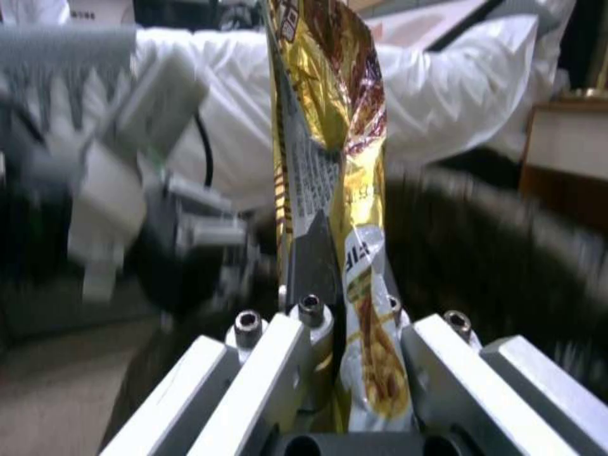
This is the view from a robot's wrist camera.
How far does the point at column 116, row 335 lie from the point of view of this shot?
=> 74.7 centimeters
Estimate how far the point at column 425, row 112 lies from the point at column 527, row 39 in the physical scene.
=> 38.1 centimeters
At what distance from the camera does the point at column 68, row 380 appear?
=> 63.2 centimeters
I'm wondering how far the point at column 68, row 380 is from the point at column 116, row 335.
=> 12.5 centimeters
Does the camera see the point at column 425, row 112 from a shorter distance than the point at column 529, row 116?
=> Yes
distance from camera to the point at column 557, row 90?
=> 112.0 centimeters
